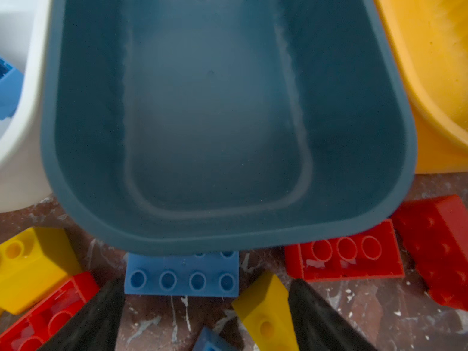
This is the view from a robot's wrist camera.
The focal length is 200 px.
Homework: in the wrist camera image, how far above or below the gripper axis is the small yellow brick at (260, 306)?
down: 0.8 in
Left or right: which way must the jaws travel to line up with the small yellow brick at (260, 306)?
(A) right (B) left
(A)
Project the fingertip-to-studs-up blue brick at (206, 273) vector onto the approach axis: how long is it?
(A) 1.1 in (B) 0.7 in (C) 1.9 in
(B)
